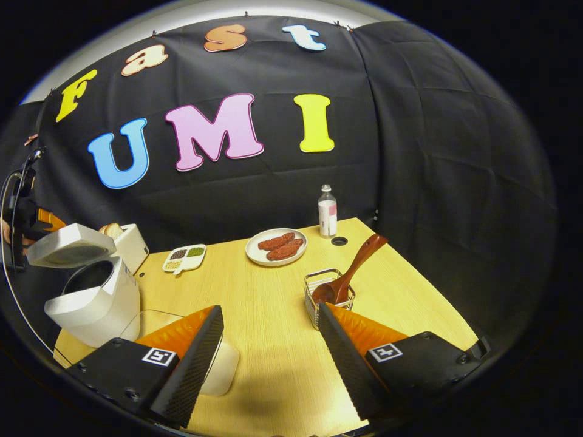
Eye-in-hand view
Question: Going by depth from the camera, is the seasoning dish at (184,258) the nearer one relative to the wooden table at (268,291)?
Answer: no

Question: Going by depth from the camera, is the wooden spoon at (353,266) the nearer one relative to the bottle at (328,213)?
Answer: yes

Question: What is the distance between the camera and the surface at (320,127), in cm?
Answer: 77.2

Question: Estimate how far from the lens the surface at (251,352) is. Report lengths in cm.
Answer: 28.8

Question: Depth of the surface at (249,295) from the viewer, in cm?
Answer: 45.3

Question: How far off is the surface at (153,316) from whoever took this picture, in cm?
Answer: 36.0

